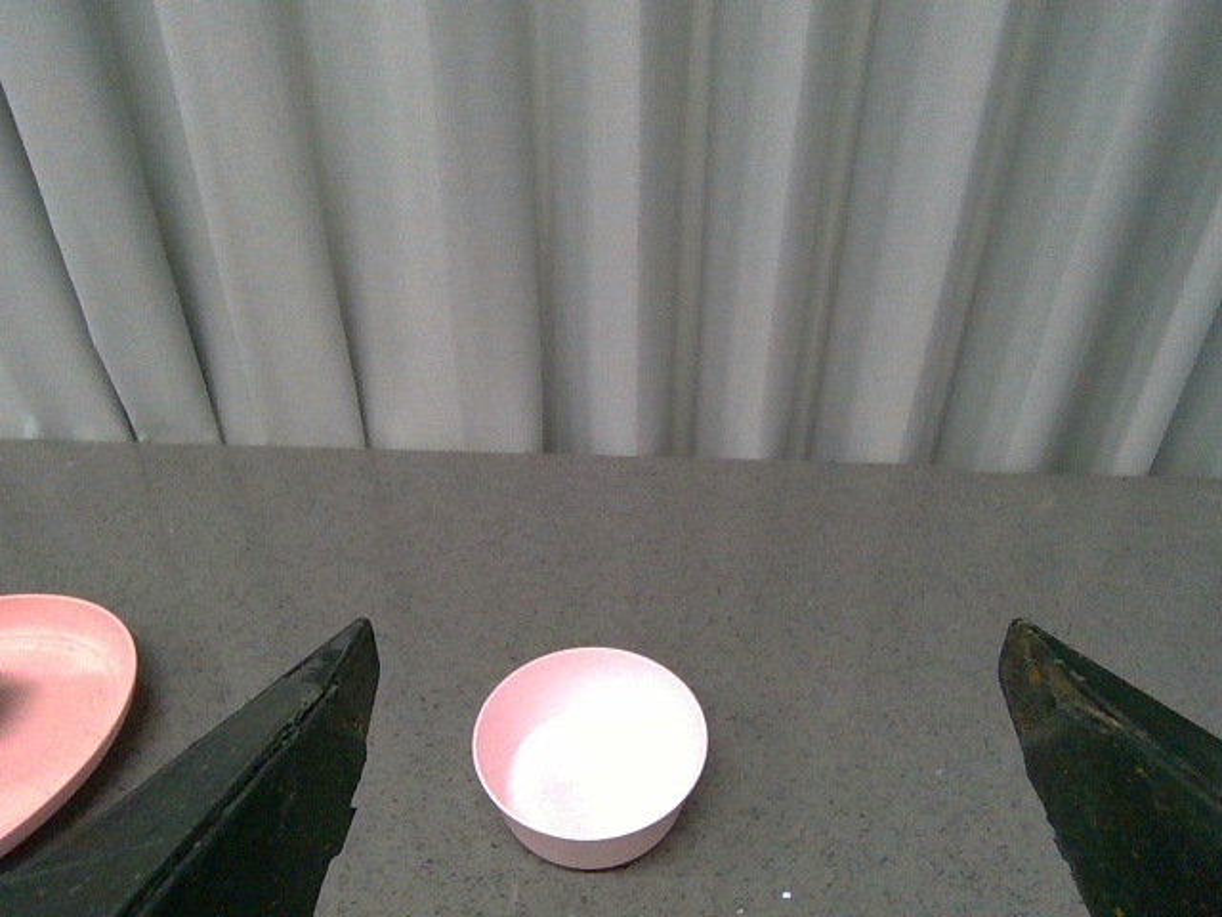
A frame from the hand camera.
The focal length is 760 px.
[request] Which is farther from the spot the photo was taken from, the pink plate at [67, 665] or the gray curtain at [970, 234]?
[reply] the gray curtain
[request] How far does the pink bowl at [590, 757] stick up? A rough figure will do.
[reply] 4 cm
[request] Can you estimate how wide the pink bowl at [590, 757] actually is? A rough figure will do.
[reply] 12 cm
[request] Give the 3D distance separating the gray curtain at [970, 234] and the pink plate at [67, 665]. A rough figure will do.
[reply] 74 cm
